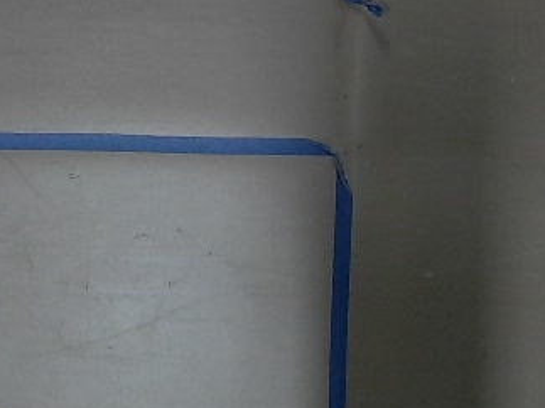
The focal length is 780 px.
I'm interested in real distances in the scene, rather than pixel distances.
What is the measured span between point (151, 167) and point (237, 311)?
0.100 m

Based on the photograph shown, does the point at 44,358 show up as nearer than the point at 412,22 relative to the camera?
No

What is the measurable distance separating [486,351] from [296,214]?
14.1cm

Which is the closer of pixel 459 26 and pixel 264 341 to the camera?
pixel 459 26

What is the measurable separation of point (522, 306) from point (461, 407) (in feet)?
0.236

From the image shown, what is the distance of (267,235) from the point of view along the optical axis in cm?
46.3

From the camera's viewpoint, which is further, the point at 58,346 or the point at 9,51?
the point at 58,346

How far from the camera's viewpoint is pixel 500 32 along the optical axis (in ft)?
1.433

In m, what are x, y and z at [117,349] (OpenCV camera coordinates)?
(-0.093, 0.088, 0.479)

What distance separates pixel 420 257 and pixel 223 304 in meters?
0.121

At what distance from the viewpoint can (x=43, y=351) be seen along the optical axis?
18.93 inches

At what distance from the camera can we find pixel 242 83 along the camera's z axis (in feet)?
1.467

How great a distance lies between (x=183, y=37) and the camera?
444 mm

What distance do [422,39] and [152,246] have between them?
0.650ft

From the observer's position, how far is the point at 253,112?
45.0 cm

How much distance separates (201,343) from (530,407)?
7.96 inches

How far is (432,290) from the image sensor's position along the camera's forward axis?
46.6cm

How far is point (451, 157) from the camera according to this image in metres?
0.451

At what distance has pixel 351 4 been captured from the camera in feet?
1.433

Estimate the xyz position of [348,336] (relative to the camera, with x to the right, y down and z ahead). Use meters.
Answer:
(0.045, 0.079, 0.472)

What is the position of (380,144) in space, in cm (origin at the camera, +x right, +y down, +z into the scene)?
(6.3, -3.5, 45.1)
